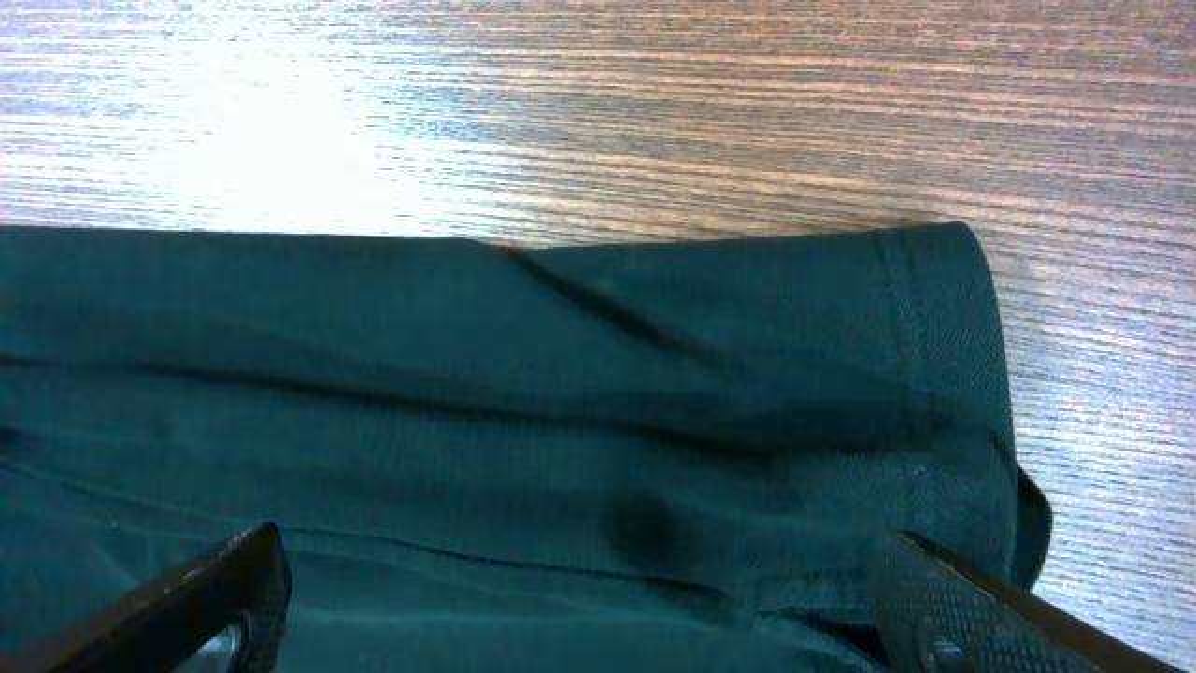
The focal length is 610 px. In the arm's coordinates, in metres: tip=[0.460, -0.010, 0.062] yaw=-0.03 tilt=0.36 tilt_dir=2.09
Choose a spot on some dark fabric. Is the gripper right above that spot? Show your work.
Dark fabric: pixel (583, 449)
Spot straight below the gripper: (642, 432)
Error right in the picture ≈ -0.016 m
Error up in the picture ≈ -0.005 m
Picture right, in the arm's axes = (cos(yaw), sin(yaw)) = (cos(-0.03), sin(-0.03)) = (1.000, -0.030)
Picture up, in the arm's axes = (-sin(yaw), cos(yaw)) = (0.030, 1.000)
Move = error right × picture right + error up × picture up = -0.016 × (1.000, -0.030) + (-0.005) × (0.030, 1.000) = (-0.016, -0.005) m
New position = tip + move = (0.460, -0.010) + (-0.016, -0.005) = (0.444, -0.015) m
Length of the move = √((-0.016)² + (-0.005)²) = 0.017 m
Lined up (within 0.02 m)? 0.017 < 0.02, so yes
